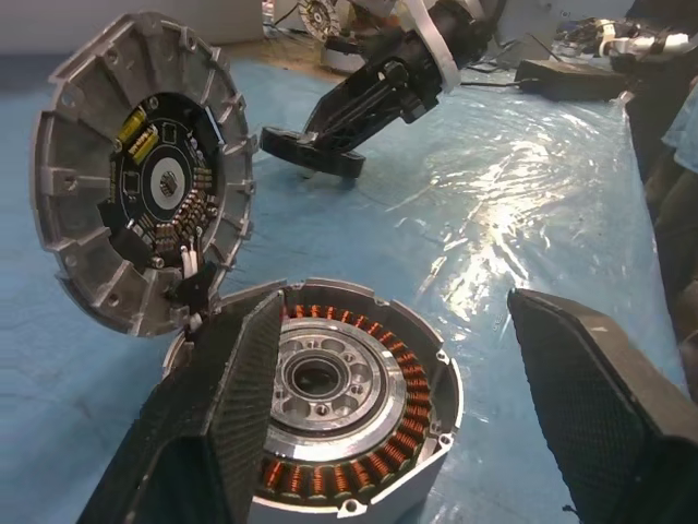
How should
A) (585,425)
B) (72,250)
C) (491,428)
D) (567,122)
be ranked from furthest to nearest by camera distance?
(567,122) > (491,428) > (72,250) > (585,425)

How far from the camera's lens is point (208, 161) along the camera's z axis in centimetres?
14.8

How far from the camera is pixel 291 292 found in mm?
171

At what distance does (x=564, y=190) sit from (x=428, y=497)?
0.34 meters

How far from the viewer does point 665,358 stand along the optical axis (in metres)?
0.22

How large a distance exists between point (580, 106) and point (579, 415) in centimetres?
80.9

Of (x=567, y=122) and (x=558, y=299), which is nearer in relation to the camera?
(x=558, y=299)

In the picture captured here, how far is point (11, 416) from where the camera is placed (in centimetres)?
14.5

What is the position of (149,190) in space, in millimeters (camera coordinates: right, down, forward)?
(-60, -22, 126)

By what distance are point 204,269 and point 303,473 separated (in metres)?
0.07

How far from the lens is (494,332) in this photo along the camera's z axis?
0.712 feet

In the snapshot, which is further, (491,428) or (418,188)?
(418,188)

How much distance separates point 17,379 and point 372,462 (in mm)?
138

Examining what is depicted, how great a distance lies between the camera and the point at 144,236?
0.407ft

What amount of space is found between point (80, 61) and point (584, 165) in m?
0.49

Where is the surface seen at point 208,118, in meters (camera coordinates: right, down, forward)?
(-0.048, -0.049, 0.142)

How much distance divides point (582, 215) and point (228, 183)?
1.001ft

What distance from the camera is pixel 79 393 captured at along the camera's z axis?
156mm

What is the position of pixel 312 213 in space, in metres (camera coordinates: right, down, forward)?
(-0.027, -0.036, 0.294)

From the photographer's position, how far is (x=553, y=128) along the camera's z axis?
581 mm

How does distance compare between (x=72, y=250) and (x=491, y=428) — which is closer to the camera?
(x=72, y=250)

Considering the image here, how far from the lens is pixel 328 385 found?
14.0 cm

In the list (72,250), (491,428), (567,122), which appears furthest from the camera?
(567,122)
